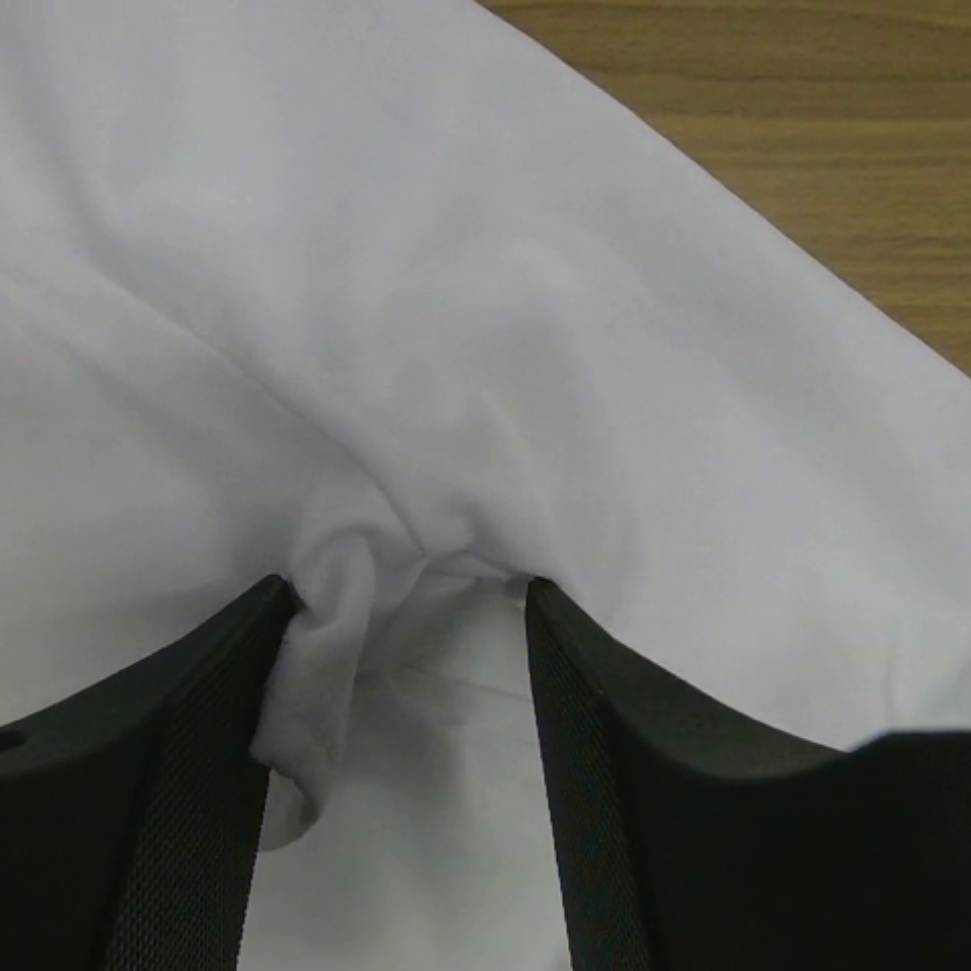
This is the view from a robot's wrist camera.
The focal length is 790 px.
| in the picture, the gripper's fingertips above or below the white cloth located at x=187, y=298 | Below. |
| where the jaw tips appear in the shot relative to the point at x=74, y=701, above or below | Above. |
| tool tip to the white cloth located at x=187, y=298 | 0.066m. |
